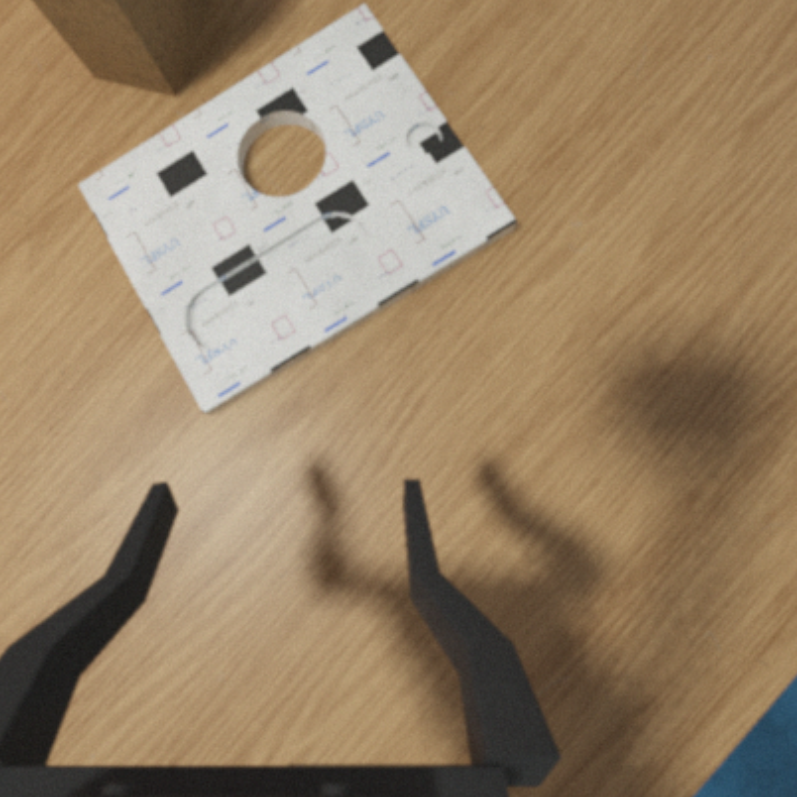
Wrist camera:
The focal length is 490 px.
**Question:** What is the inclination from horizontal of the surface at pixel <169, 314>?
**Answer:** 0 deg

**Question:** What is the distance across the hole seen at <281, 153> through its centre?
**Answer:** 4 centimetres

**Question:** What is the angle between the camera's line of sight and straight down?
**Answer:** 7 deg

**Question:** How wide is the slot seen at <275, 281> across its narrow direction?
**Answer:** 3 centimetres

